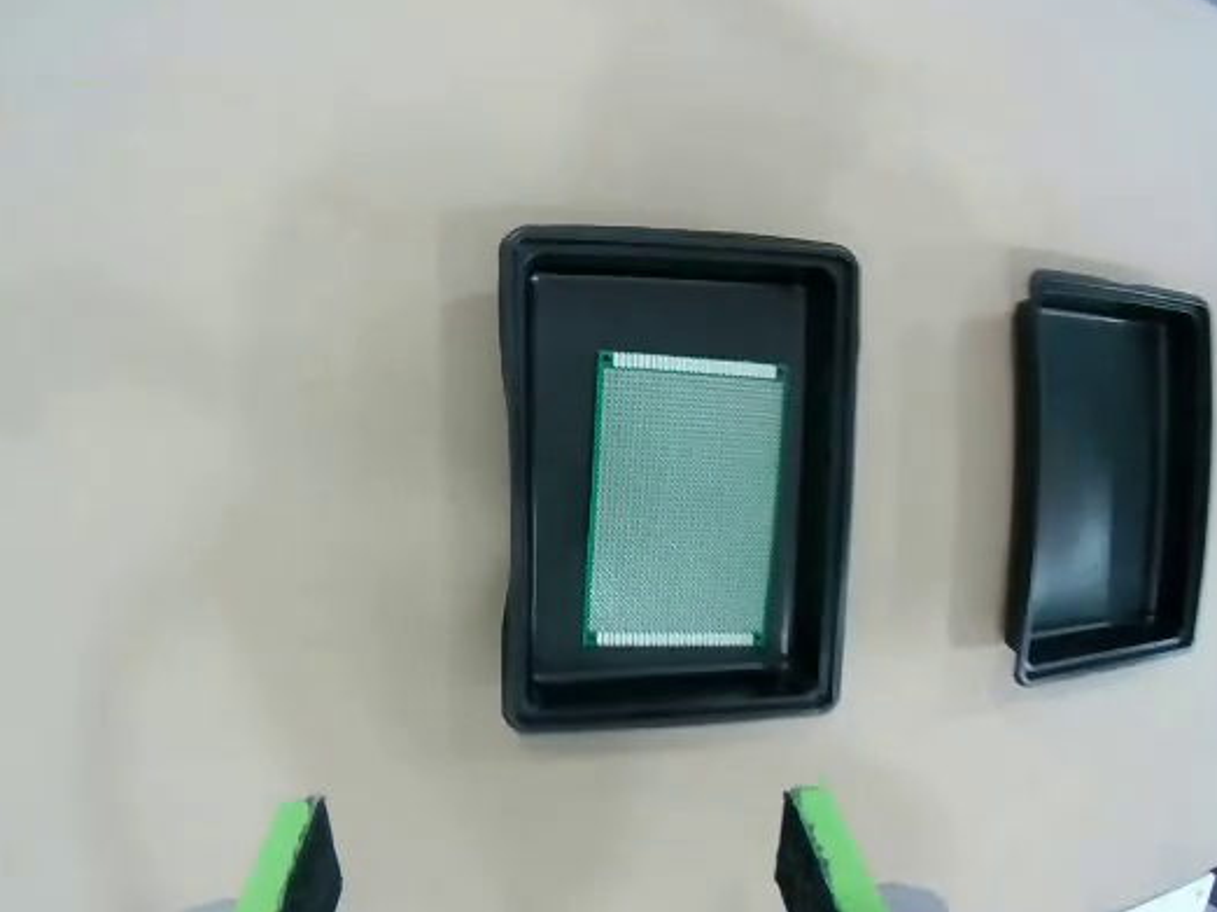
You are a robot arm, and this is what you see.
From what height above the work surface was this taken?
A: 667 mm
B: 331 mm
B
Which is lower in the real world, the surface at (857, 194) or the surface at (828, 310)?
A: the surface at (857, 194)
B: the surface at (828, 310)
A
